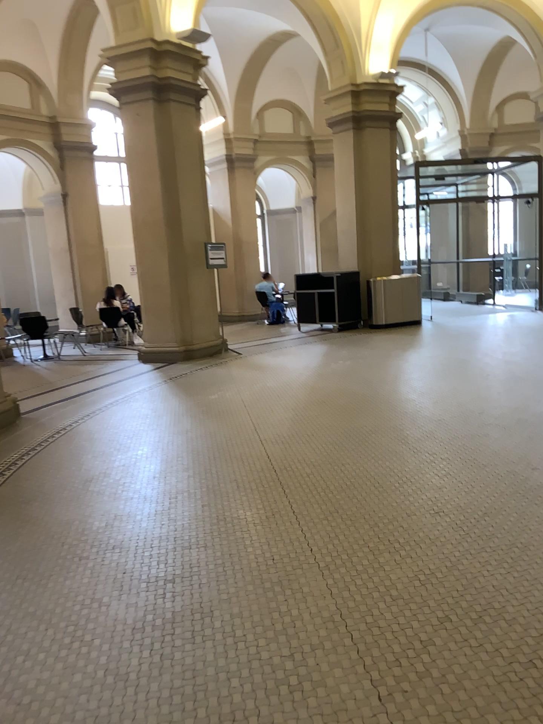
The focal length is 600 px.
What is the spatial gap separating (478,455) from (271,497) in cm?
151

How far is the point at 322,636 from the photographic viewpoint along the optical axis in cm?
226

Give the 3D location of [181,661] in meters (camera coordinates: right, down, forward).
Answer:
(-0.33, 1.09, 2.18)

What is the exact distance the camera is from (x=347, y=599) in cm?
249

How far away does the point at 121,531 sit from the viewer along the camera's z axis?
10.9ft

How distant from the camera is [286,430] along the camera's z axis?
4984 millimetres

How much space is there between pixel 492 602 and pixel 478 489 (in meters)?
1.20

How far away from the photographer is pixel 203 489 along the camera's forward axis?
384 cm

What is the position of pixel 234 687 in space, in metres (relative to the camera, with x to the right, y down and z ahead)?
(-0.13, 1.10, 2.03)

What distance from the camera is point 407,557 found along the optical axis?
9.20ft

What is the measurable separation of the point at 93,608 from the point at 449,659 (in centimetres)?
146

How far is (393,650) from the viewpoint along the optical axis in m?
2.15

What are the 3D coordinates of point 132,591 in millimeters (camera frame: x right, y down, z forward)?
(-622, 1030, 2680)

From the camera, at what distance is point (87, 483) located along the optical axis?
4.10m

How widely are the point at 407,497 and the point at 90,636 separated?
189cm

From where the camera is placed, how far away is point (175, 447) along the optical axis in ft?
15.6
